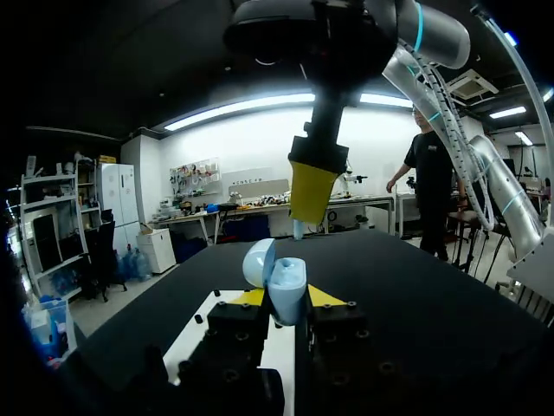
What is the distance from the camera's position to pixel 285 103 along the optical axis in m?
2.851

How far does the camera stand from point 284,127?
298.4cm

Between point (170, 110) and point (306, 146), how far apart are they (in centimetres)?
386.1

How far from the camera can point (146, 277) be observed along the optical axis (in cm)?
192.4

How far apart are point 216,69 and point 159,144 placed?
80.36 inches

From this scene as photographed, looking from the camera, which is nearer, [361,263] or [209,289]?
[209,289]

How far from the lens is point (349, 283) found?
0.315 m

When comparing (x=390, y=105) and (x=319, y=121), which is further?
(x=390, y=105)

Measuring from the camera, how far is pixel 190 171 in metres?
3.046

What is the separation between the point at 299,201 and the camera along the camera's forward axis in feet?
0.328

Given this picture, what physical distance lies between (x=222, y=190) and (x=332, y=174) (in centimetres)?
328.0

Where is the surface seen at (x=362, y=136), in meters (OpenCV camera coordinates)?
(1.292, -1.456, 2.851)

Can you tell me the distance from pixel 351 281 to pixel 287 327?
16.6 centimetres

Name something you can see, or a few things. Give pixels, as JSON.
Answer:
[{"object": "small light-blue earbud", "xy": [296, 229]}]

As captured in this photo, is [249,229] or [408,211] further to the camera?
[408,211]

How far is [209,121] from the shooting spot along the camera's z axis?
2967 millimetres

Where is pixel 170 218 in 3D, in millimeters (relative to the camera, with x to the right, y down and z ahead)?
(-2033, 11, 2630)

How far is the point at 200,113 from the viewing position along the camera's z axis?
7.974 feet
